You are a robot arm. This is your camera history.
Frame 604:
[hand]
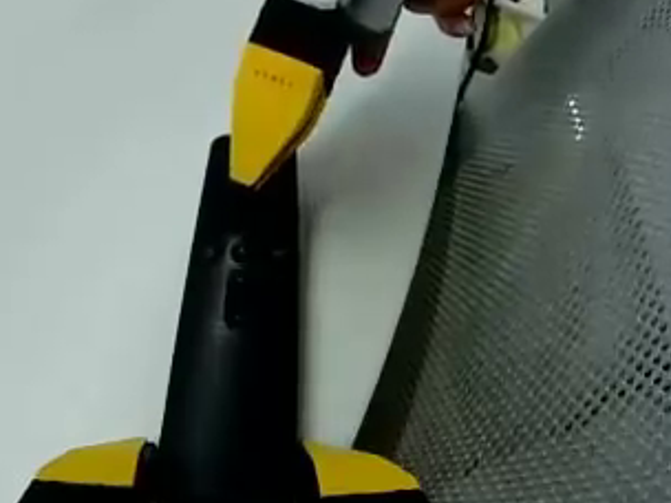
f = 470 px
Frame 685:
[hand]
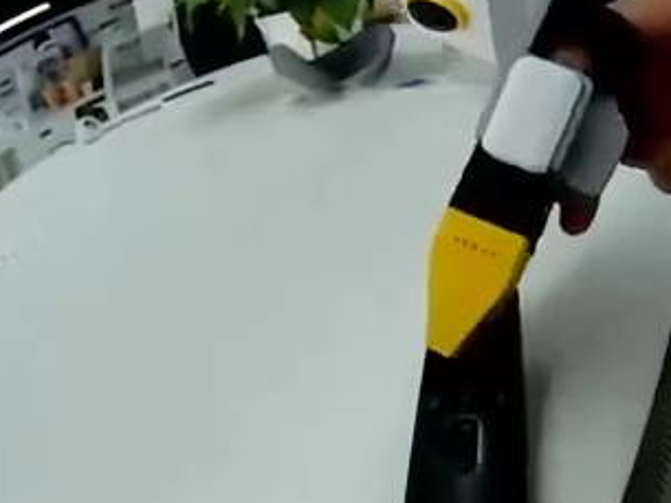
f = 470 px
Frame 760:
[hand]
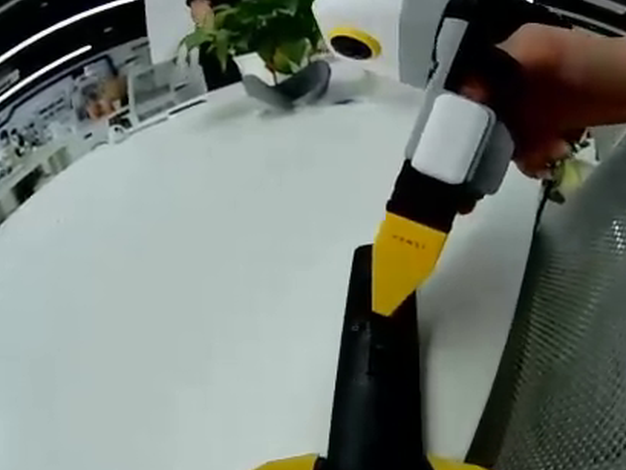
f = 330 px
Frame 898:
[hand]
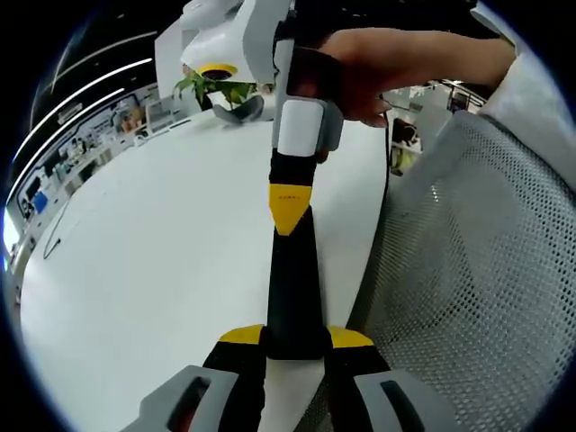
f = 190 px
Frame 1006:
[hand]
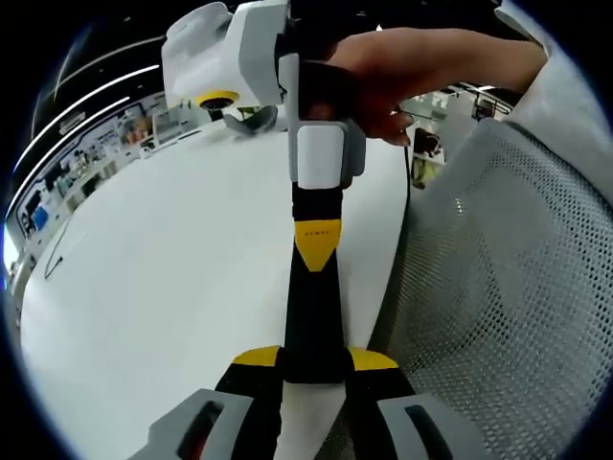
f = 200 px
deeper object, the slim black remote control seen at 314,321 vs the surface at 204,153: The surface at 204,153.
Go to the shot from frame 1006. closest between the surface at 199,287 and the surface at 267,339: The surface at 267,339.
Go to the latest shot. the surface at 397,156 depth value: 38.3 centimetres.
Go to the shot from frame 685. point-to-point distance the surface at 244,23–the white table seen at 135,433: 64.6 centimetres.
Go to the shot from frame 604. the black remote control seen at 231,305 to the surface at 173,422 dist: 3.9 centimetres.
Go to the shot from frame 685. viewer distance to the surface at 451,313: 14.3 centimetres.
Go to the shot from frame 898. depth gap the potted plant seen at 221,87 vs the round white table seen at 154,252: 28.3 centimetres.
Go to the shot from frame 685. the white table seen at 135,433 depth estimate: 18.3 centimetres.
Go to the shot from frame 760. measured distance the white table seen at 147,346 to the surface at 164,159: 39.1 centimetres.
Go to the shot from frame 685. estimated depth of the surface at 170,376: 20.8 centimetres.
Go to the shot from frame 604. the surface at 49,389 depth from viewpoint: 12.3 centimetres.
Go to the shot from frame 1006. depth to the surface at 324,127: 7.3 centimetres.
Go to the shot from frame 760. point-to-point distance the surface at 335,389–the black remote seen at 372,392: 1.9 centimetres.
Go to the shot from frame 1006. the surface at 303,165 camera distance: 8.4 centimetres.
